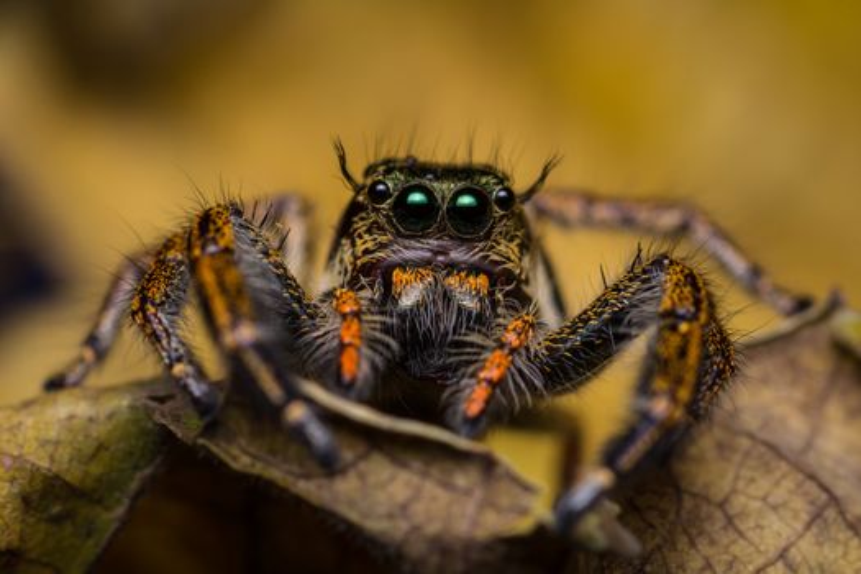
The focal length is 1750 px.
(1) What's the distance to the jumping spider from the camera position, in millimeters? No need to be exact.
Solution: 34
